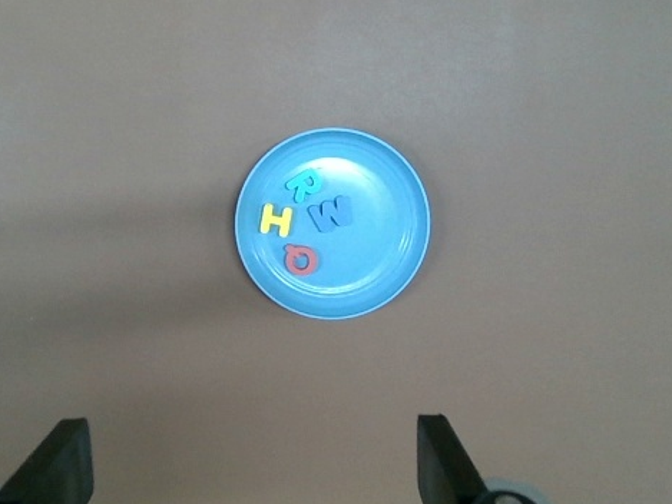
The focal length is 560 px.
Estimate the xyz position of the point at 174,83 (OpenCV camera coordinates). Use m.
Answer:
(-0.165, -0.171, 0.544)

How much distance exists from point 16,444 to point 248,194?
397 millimetres

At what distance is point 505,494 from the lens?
0.379ft

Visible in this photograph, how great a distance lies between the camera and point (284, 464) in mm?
641

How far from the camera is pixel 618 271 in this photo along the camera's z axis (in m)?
0.618

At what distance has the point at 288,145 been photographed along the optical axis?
1.791 ft

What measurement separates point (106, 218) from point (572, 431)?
56.7 cm

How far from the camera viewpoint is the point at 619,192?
1.966 feet

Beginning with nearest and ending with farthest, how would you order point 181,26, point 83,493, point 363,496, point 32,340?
point 83,493, point 181,26, point 32,340, point 363,496

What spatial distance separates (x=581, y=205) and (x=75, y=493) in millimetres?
574

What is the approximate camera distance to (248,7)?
1.753ft

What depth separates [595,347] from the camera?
0.635 m

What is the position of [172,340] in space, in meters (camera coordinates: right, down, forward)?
(-0.180, 0.096, 0.601)

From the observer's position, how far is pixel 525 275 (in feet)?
2.006

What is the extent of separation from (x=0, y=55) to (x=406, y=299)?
19.36 inches

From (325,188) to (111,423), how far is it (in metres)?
0.359

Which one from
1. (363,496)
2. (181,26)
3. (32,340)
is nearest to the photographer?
(181,26)

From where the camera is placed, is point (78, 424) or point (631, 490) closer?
point (78, 424)

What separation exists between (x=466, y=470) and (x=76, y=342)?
1.862 ft

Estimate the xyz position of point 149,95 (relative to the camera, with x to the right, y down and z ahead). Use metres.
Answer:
(-0.190, -0.160, 0.545)

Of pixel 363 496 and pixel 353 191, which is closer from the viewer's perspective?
pixel 353 191

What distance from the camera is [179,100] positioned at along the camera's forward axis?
0.548 meters

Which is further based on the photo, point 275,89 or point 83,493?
point 275,89
